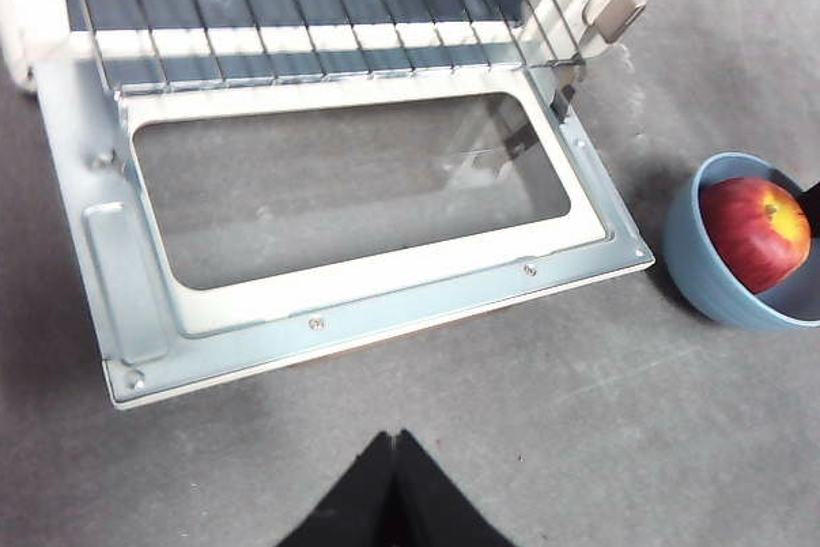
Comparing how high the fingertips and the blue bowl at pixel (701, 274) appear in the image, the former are lower.
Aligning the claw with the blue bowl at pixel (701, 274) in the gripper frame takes 18cm to the right and 4cm down.
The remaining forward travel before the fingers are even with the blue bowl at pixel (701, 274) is 25cm.
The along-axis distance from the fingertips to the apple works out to 26cm.
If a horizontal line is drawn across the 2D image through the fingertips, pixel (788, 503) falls below it.
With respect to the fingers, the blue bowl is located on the right.
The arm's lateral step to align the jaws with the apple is 21cm to the right.
